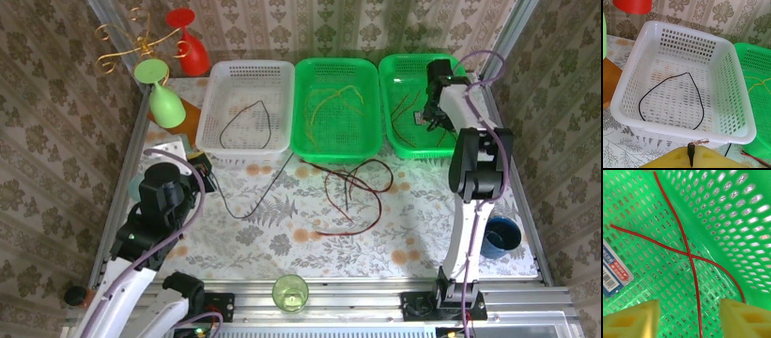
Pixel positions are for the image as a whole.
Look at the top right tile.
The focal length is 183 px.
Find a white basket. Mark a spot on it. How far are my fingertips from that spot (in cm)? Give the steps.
Where the fingertips would meet: pixel (692, 156), depth ≈ 9.4 cm
White basket: pixel (629, 78), depth ≈ 35.8 cm
Ahead = object depth - fingertip depth = 35.8 - 9.4 = 26.4 cm
Right of the fingertips ≈ -11.8 cm
Down from the fingertips ≈ -5.7 cm
Total distance = sqrt(ahead^2 + right^2 + down^2) = sqrt(26.4^2 + (-11.8)^2 + (-5.7)^2) = 29.5 cm
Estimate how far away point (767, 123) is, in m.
0.504
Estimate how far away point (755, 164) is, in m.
0.412
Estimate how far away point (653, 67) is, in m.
0.530
